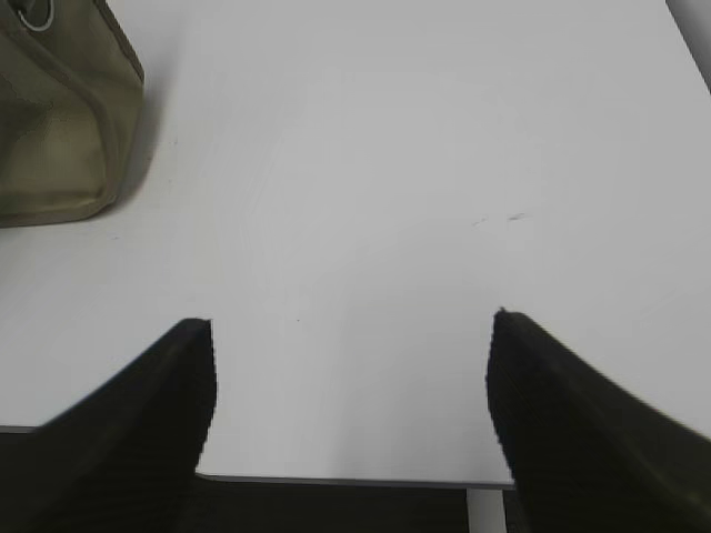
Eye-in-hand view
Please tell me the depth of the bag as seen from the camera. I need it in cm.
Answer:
around 38.0 cm
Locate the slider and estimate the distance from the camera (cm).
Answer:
not visible
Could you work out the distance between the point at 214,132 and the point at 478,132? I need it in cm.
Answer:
around 21.8 cm
